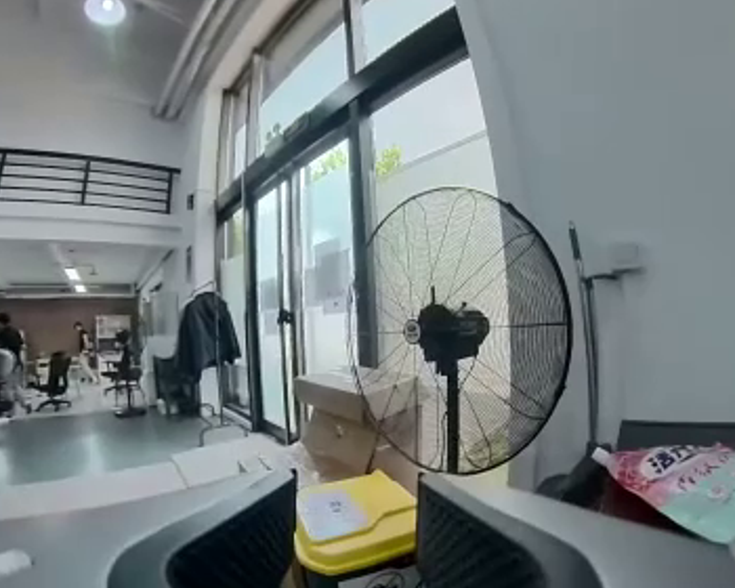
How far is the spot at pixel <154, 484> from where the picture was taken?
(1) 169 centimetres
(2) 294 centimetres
(1) 169 centimetres
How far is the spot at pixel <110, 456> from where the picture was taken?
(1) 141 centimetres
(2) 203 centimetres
(2) 203 centimetres
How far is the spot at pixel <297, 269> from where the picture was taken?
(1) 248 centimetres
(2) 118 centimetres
(1) 248 centimetres
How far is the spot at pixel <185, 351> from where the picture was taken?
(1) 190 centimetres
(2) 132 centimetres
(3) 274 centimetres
(3) 274 centimetres
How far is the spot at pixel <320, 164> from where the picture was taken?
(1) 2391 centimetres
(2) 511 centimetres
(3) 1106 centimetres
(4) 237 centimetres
(4) 237 centimetres
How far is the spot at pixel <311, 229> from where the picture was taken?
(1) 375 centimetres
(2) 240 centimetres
(2) 240 centimetres
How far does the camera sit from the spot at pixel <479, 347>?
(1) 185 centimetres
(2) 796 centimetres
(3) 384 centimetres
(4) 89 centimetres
(4) 89 centimetres
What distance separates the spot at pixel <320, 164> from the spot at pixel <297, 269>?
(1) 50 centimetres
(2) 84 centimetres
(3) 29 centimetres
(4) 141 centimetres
(2) 84 centimetres
